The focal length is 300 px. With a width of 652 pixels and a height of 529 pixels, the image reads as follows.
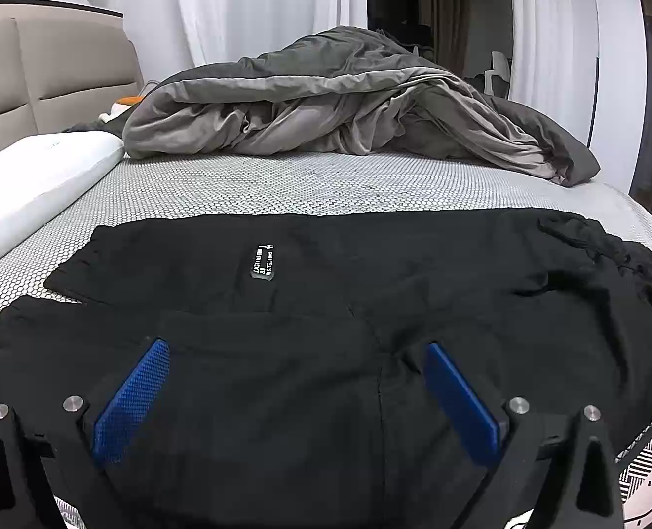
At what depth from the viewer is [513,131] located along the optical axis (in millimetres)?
761

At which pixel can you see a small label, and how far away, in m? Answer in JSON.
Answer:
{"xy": [263, 261], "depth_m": 0.312}

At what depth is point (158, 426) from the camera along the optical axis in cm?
15.1

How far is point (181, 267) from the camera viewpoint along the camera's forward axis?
29.1cm

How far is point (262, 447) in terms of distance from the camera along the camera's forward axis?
0.500ft

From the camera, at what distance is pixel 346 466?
0.147m

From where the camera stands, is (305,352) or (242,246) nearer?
(305,352)

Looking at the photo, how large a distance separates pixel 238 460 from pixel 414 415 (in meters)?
0.112

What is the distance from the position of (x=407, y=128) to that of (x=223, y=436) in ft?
2.659

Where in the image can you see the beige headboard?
(8, 75)

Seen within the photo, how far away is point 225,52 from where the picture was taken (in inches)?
67.38

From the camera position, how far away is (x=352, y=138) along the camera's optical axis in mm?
721

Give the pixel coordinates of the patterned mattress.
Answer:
(303, 182)

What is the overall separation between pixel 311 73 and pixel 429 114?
1.069ft

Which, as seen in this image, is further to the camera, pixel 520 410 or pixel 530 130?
pixel 530 130

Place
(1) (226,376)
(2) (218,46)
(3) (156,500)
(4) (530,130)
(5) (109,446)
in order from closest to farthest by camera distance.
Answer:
(5) (109,446)
(3) (156,500)
(1) (226,376)
(4) (530,130)
(2) (218,46)

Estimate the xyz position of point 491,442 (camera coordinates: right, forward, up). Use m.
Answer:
(0.046, 0.063, -0.048)

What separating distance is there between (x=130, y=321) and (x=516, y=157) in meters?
1.054

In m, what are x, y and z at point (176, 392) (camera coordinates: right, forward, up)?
(-0.098, 0.175, -0.087)

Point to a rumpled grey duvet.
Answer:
(343, 104)

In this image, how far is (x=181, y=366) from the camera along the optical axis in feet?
0.632
